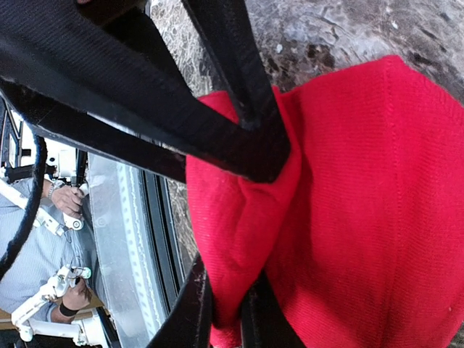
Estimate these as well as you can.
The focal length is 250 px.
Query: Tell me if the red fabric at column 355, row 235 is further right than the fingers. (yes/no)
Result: Yes.
